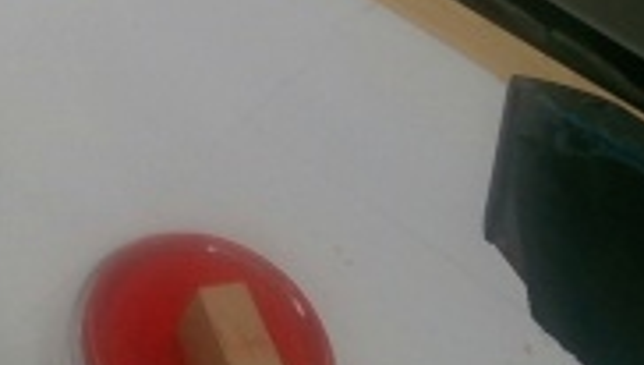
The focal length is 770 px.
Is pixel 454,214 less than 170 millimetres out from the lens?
no
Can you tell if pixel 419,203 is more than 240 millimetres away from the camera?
yes
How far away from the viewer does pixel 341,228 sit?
305 millimetres
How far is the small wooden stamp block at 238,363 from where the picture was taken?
199 millimetres
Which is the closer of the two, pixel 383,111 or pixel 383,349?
pixel 383,349
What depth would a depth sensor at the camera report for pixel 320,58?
377 millimetres
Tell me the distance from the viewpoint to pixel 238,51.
353 millimetres
